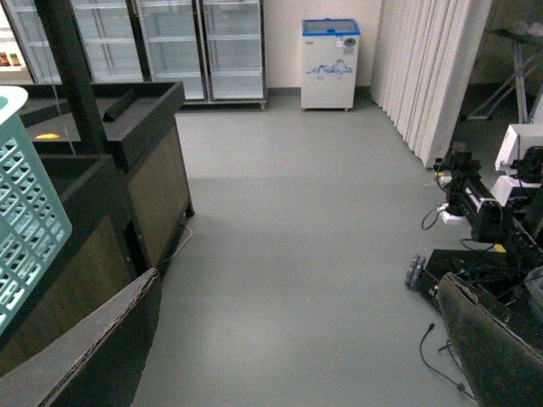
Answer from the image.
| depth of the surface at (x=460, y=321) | 89 mm. |
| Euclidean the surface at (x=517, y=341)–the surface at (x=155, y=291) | 88 mm. |
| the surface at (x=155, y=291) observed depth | 94 mm. |
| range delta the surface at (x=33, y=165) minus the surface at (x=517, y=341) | 270 mm. |
